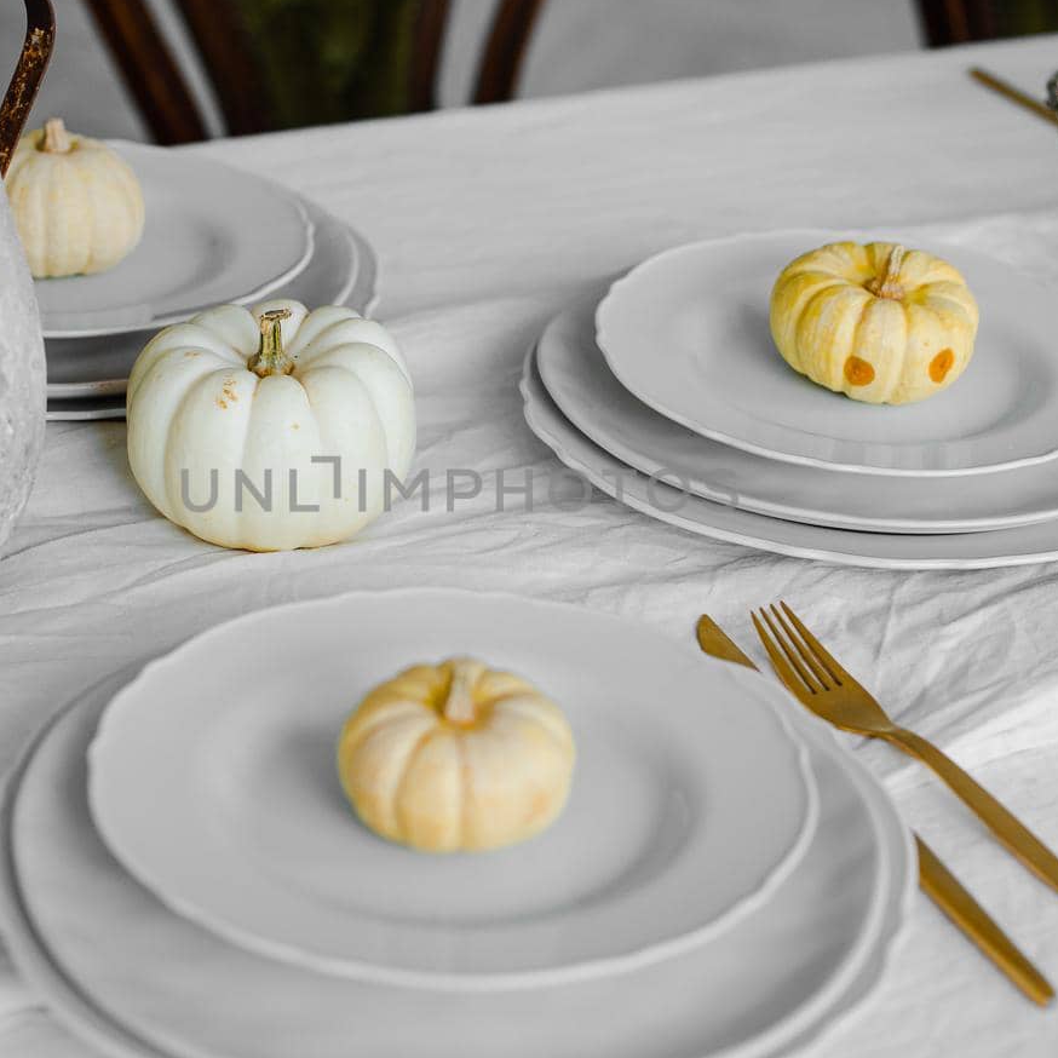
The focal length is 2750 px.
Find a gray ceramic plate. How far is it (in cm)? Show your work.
Location: (460, 914)
Edge pixels: (93, 775), (814, 810)
Size in pixels = √((814 − 93)² + (810 − 775)²) = 722 px
Real size ≈ 21.0 cm
Distance from the camera = focal length × real size / size in pixels = 2750 × 21.0 / 722 = 80.0 cm
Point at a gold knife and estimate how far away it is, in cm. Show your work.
Location: (930, 868)
Edge pixels: (697, 620), (1046, 1000)
Size in pixels = √((1046 − 697)² + (1000 − 620)²) = 516 px
Real size ≈ 15.1 cm
Distance from the camera = focal length × real size / size in pixels = 2750 × 15.1 / 516 = 80.5 cm
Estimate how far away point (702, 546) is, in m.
1.006
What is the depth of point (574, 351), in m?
1.096
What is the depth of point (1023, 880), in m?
0.829
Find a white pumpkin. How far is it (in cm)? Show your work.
Location: (270, 424)
Edge pixels: (126, 432), (413, 414)
Size in pixels = √((413 − 126)² + (432 − 414)²) = 288 px
Real size ≈ 10.2 cm
Distance from the camera = focal length × real size / size in pixels = 2750 × 10.2 / 288 = 97.4 cm
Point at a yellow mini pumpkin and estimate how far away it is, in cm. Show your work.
Location: (455, 758)
Edge pixels: (335, 755), (574, 759)
Size in pixels = √((574 − 335)² + (759 − 755)²) = 239 px
Real size ≈ 6.8 cm
Distance from the camera = focal length × real size / size in pixels = 2750 × 6.8 / 239 = 78.2 cm
